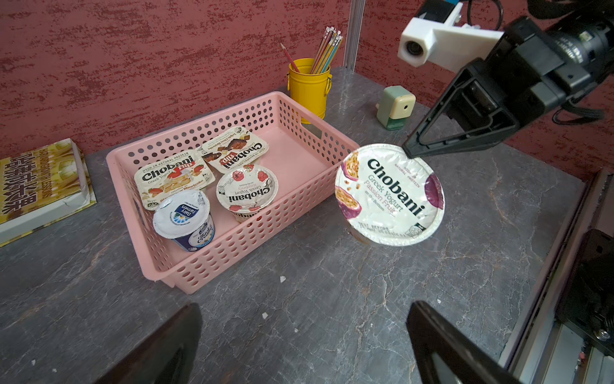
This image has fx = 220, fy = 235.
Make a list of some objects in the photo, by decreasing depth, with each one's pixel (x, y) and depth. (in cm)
1. yellow metal bucket: [311, 91], 49.8 cm
2. green pencil sharpener: [396, 104], 49.5 cm
3. pink plastic basket: [304, 153], 48.0 cm
4. rectangular yogurt package: [237, 147], 42.5 cm
5. rectangular yogurt package: [155, 182], 36.1 cm

